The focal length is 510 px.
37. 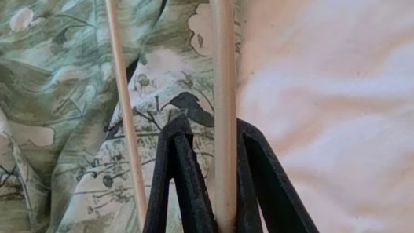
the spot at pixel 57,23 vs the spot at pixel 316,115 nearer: spot at pixel 316,115
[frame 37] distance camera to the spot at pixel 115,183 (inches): 14
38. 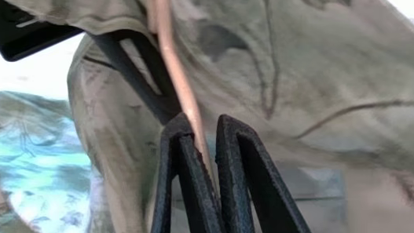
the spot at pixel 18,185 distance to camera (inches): 12
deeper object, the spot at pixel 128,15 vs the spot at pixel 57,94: spot at pixel 57,94
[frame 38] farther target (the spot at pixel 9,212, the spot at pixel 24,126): spot at pixel 24,126
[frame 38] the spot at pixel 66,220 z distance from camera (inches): 12
